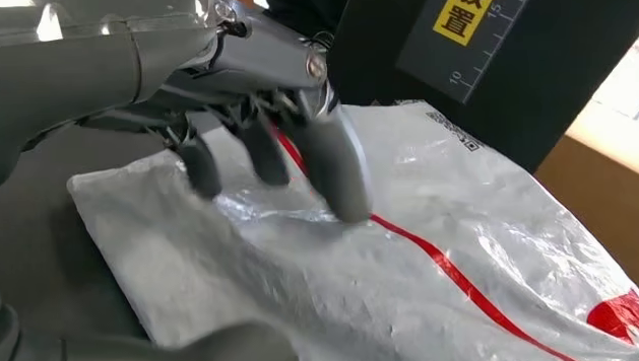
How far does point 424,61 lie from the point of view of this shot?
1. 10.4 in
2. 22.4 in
1. 10.4 in

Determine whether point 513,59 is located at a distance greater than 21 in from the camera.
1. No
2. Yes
1. No

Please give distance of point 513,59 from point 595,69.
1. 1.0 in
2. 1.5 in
2. 1.5 in

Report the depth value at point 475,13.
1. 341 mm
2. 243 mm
2. 243 mm

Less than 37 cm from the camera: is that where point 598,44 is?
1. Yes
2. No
1. Yes

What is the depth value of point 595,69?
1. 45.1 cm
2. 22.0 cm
2. 22.0 cm

